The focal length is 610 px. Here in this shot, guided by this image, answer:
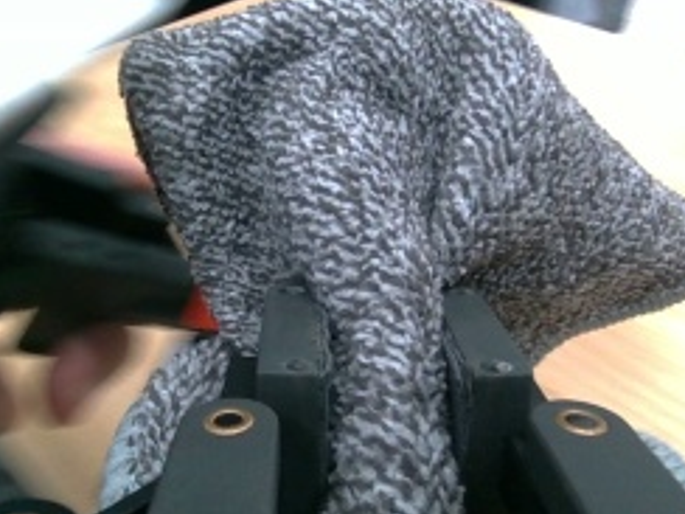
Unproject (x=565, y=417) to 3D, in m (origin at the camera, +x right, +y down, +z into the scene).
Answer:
(0.026, 0.019, 0.070)

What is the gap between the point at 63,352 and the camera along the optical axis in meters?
0.148

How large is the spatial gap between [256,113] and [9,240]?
0.210ft

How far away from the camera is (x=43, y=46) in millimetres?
74

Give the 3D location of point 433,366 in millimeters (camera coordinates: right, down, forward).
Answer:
(12, 14, 78)

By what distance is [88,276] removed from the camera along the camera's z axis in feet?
0.439

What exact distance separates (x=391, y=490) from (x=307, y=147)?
4.6 cm

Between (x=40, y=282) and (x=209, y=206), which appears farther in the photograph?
(x=40, y=282)

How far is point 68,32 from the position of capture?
0.257 feet

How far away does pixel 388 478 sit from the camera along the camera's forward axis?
0.068m

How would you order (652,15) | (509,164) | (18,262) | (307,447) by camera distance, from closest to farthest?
(307,447) → (509,164) → (18,262) → (652,15)

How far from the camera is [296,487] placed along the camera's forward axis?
0.230 ft

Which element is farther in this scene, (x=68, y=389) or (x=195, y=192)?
(x=68, y=389)

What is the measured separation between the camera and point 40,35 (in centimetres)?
7.5

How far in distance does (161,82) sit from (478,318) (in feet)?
0.181

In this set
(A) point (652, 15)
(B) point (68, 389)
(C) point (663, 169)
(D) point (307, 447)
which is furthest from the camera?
(A) point (652, 15)

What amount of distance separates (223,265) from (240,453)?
38 mm

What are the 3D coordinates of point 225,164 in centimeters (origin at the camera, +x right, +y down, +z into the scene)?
(-1.7, -1.4, 9.0)

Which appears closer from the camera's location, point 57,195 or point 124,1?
point 124,1

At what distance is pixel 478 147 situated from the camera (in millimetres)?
89

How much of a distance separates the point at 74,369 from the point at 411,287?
10.2cm

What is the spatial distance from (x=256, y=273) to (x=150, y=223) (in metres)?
0.068

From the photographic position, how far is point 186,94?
0.284 feet
